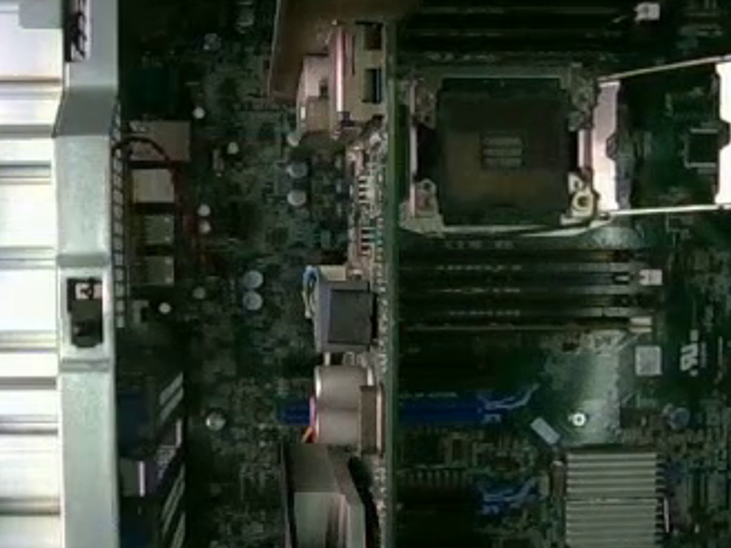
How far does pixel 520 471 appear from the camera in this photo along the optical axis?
40.5 cm

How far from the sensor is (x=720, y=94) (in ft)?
1.216

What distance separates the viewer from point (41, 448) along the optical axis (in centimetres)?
40.1

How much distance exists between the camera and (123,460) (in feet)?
0.900

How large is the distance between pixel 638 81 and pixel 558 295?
4.04 inches

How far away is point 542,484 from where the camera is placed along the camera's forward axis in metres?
0.404

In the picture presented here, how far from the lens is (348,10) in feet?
0.440

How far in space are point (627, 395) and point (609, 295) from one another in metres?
0.047

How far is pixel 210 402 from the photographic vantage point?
15.39 inches

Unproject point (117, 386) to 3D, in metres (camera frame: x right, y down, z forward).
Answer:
(-0.071, 0.032, 0.243)

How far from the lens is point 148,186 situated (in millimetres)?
361

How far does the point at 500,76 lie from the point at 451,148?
0.127 ft

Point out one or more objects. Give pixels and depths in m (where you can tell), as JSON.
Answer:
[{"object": "gpu", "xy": [335, 333]}, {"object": "motherboard", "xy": [571, 364], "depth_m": 0.408}]

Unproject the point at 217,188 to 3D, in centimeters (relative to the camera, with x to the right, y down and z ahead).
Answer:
(-6.7, -3.8, 39.2)

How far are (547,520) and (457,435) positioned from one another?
0.187 ft
